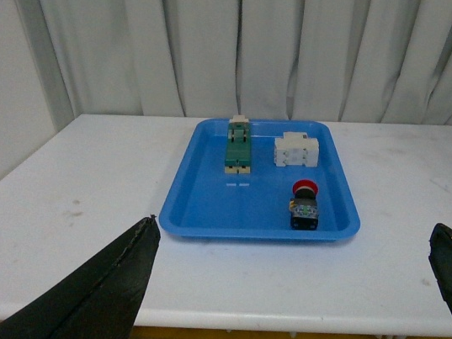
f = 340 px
Prompt: i need the depth for the blue tray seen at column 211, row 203
Response: 51.3 centimetres

Prompt: The blue tray: left or right of the hand?
Response: left

